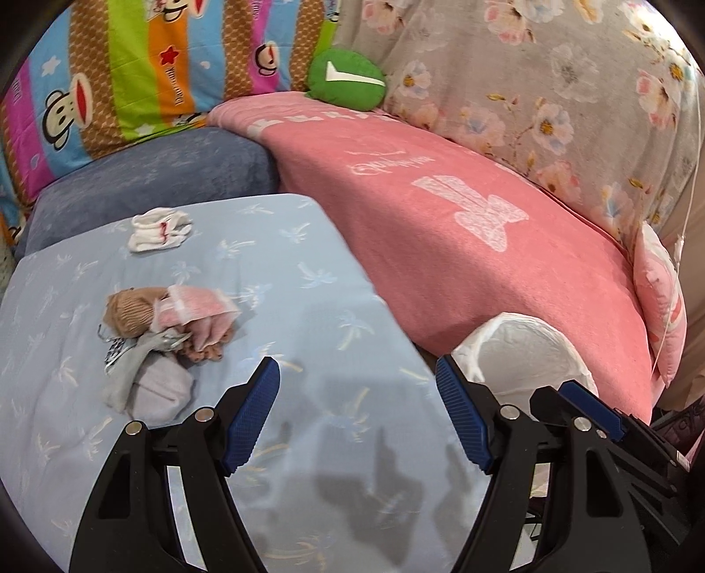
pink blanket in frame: Yep
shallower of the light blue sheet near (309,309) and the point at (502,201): The light blue sheet near (309,309)
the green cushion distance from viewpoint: 890 mm
